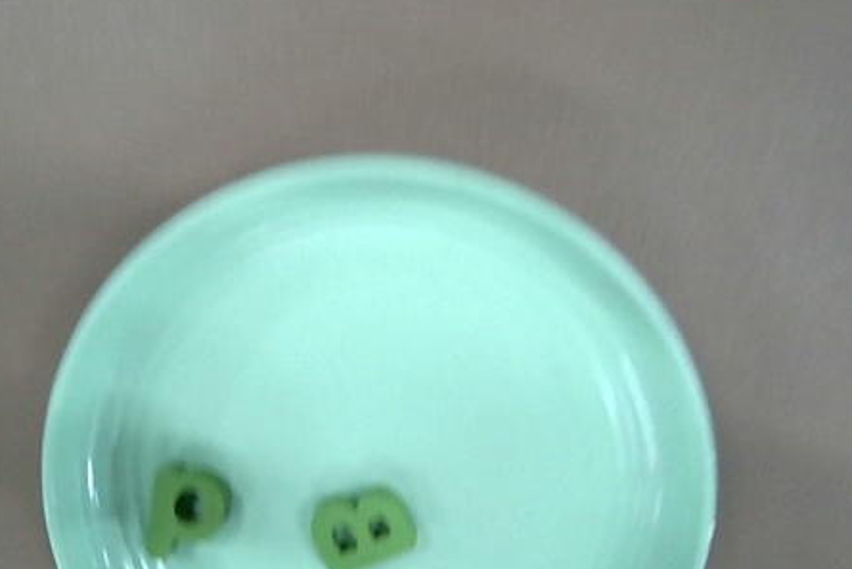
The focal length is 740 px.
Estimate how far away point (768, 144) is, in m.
0.21
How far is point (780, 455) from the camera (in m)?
0.23
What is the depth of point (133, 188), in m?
0.23
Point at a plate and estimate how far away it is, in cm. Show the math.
Location: (349, 322)
Edges: (53, 392), (715, 471)
Size in pixels = √((715 - 53)² + (471 - 392)²) = 667 px
Physical size ≈ 19.0 cm
Depth = focal length × physical size / size in pixels = 740 × 19.0 / 667 = 21.1 cm
